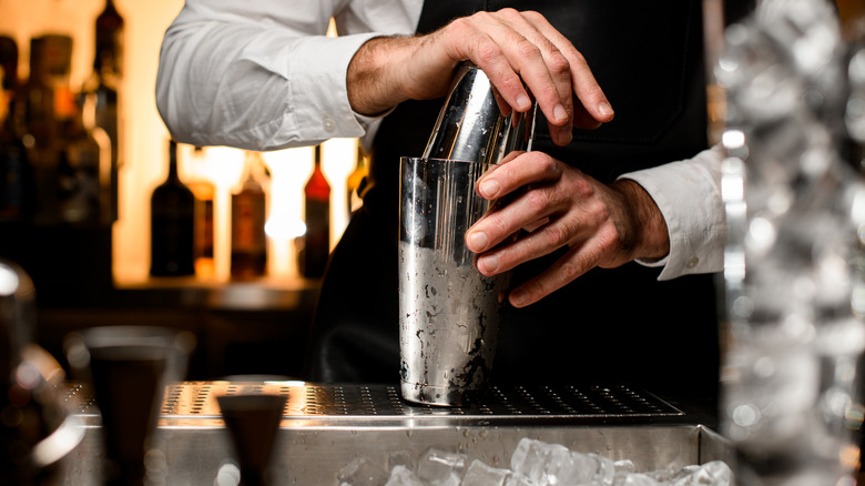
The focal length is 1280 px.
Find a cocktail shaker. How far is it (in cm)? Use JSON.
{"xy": [443, 253], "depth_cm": 87.1}
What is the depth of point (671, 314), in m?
1.257
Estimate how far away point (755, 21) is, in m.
0.565
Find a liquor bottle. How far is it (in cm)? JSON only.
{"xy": [44, 120], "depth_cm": 188.5}
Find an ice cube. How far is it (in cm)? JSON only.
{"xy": [533, 458], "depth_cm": 84.3}
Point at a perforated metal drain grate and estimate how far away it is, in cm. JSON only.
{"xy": [394, 404], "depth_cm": 92.5}
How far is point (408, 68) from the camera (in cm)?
98.9
